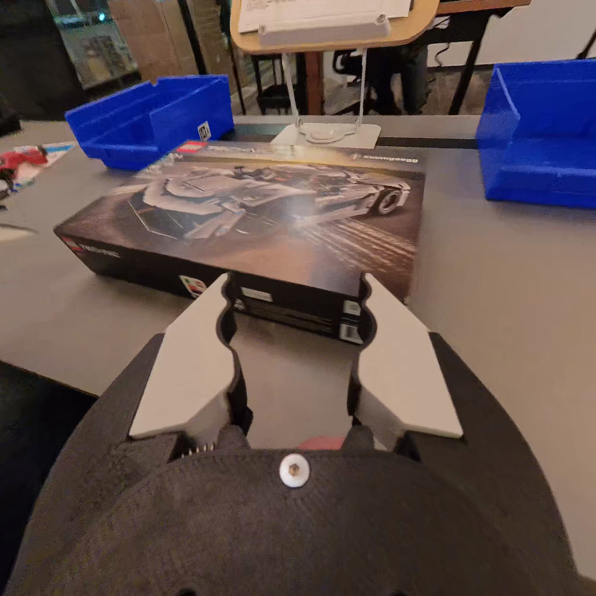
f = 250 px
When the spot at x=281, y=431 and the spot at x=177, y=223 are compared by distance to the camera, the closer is the spot at x=281, y=431.
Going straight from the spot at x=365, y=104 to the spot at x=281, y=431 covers 284.2cm.
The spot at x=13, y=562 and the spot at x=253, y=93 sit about 445.6cm from each other.
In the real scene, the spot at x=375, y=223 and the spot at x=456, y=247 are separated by 14.1cm, point to point.
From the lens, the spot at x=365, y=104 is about 226.1cm away.
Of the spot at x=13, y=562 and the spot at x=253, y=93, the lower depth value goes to the spot at x=13, y=562.
